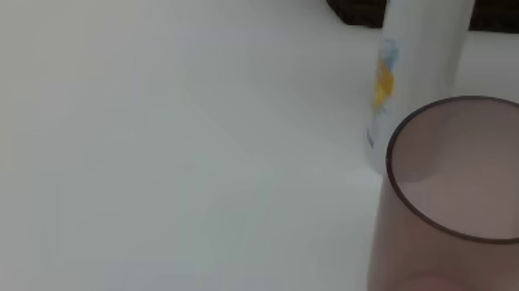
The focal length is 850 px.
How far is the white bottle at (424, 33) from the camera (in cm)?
34.8
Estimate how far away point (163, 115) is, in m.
0.449
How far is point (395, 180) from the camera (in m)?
0.327
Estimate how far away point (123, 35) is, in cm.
48.6
